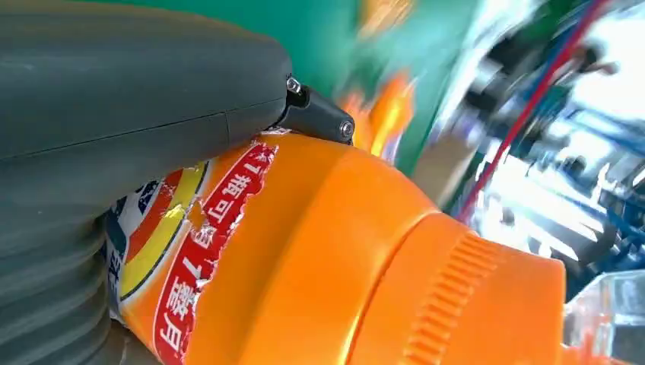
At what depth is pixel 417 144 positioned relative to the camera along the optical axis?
2.707ft

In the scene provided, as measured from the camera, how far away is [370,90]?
522mm
